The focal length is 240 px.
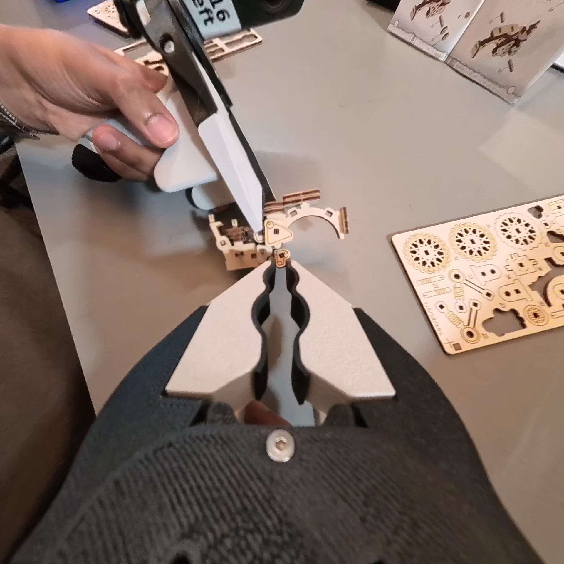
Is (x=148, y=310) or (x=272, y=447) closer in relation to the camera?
(x=272, y=447)

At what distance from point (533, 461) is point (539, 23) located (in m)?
0.34

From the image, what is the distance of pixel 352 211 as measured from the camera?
0.20 meters

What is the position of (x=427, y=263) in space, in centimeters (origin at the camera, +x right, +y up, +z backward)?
(10.7, 1.4, -17.3)

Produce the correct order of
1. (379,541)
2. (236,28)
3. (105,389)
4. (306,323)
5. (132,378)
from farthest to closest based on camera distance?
(236,28), (105,389), (306,323), (132,378), (379,541)

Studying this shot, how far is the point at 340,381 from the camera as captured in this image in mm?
67

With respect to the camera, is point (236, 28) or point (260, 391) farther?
point (236, 28)

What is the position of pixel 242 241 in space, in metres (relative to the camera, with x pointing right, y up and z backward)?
(-0.026, 0.026, -0.153)

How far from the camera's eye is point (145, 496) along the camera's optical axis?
43 millimetres

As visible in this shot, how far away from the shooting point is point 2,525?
0.436ft

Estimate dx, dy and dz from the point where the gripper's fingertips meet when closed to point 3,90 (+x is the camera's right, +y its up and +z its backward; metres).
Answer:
(-0.188, 0.116, -0.008)

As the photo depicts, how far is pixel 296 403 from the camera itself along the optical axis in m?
0.14

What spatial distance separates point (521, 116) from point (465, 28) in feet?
0.36

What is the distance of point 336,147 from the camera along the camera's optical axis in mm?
223

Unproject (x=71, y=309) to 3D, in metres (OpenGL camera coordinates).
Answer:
(-0.155, -0.020, -0.174)

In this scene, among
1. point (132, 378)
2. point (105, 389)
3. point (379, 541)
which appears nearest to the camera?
point (379, 541)

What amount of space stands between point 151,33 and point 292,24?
0.29m

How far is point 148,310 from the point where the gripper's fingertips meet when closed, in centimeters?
10.5

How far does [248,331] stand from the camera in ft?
0.27

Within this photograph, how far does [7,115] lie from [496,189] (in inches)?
14.89

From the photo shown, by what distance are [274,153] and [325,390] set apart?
219 mm

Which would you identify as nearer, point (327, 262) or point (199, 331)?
point (199, 331)

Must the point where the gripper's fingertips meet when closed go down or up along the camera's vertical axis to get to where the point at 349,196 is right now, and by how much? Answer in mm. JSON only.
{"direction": "up", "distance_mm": 59}

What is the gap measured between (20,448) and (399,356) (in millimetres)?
224

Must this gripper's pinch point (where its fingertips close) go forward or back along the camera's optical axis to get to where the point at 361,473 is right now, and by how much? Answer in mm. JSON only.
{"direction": "back", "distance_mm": 107}

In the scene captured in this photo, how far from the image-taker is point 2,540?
0.432ft

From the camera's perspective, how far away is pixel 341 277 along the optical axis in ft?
0.57
